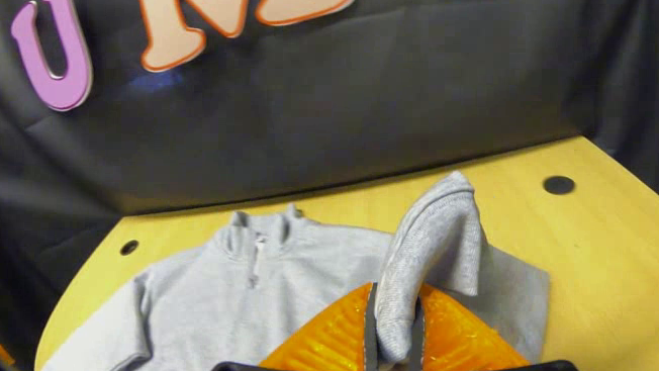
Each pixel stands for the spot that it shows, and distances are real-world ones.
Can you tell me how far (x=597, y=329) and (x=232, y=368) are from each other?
34.0cm

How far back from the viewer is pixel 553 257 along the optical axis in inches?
12.51

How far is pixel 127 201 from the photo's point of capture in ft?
2.057

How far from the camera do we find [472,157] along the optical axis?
540mm

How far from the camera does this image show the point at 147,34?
0.447m

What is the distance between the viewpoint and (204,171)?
590 millimetres

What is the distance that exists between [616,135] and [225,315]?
84.2 centimetres

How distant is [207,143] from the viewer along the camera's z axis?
1.839 ft

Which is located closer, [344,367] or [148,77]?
[344,367]

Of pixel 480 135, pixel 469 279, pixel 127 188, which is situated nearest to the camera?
pixel 469 279

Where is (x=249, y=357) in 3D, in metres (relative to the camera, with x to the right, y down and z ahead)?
(-0.094, 0.206, 0.294)

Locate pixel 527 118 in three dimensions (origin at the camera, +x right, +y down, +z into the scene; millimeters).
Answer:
(350, -131, 492)

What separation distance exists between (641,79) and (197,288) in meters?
0.990

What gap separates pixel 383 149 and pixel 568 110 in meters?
0.375

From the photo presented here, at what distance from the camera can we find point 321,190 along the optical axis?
60.3 centimetres

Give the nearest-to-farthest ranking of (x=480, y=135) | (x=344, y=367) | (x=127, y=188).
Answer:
(x=344, y=367), (x=480, y=135), (x=127, y=188)

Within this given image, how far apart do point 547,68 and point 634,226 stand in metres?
0.347

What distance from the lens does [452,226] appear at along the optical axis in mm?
135

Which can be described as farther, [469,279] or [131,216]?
[131,216]

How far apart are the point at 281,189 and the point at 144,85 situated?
340mm

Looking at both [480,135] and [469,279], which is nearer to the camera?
[469,279]

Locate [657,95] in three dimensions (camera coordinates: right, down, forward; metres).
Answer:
(0.766, -0.221, 0.444)

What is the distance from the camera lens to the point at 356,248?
0.422 m
